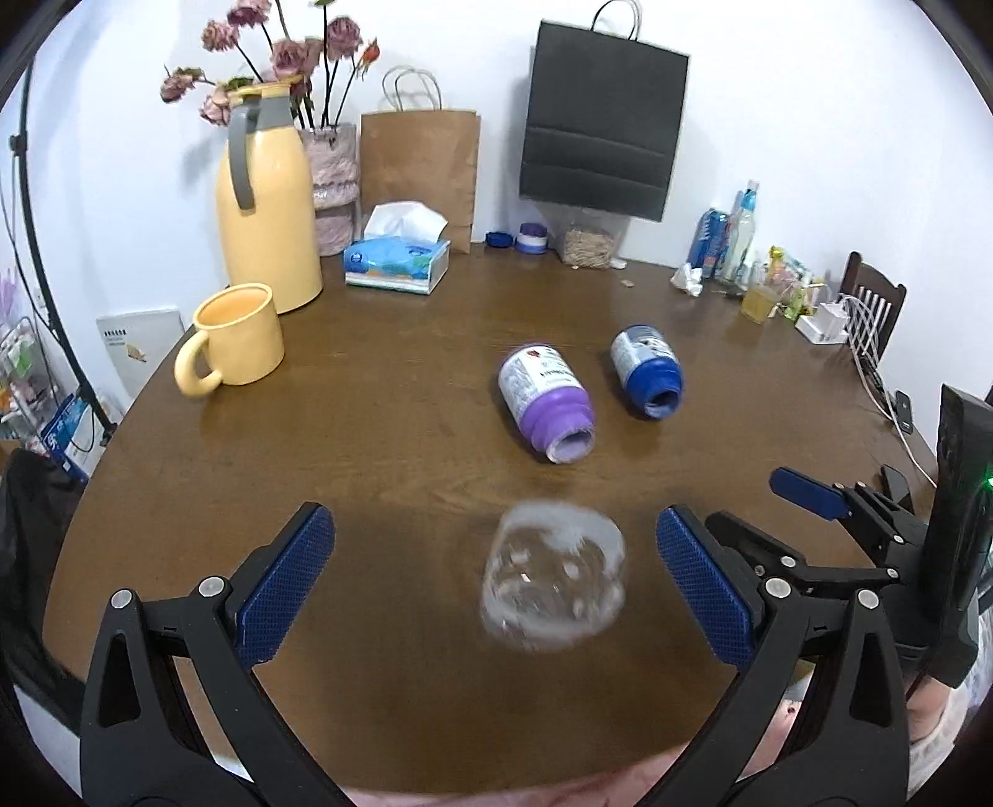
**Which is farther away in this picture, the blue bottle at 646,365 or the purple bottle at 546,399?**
the blue bottle

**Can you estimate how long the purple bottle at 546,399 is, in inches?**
4.2 inches

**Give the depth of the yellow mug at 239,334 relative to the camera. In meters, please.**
0.310 meters

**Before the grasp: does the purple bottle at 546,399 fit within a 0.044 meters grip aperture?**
nope

